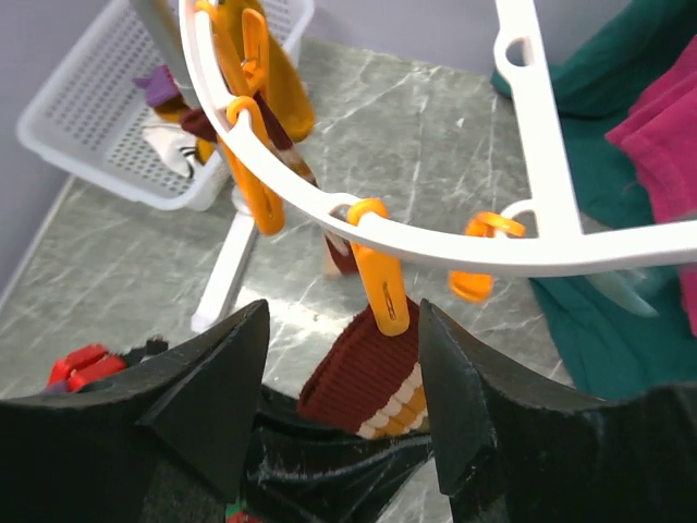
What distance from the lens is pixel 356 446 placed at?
21.8cm

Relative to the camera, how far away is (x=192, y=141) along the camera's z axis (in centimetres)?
57.6

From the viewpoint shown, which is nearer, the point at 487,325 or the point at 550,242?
the point at 550,242

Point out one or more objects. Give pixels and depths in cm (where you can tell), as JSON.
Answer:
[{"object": "tilted white plastic oval hanger", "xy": [436, 248]}, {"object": "orange clip", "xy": [381, 289], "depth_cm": 17.5}]

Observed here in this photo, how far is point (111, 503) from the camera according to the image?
61 millimetres

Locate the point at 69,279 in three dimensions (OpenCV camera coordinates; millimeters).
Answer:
(-387, 27, 571)

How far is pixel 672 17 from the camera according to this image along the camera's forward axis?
39.8 cm

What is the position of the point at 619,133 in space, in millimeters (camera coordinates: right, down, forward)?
(265, -127, 427)

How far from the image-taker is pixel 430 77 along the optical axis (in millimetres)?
633

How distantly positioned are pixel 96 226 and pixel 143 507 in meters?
0.62

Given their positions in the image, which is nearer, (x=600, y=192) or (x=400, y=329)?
(x=400, y=329)

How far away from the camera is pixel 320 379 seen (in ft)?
0.65

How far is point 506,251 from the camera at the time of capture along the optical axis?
0.391ft

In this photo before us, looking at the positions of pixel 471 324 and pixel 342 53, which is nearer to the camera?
pixel 471 324

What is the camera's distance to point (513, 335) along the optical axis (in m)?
0.51

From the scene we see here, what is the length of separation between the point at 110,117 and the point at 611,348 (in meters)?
0.73

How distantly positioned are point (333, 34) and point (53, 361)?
60.3 centimetres

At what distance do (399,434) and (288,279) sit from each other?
34.8 cm
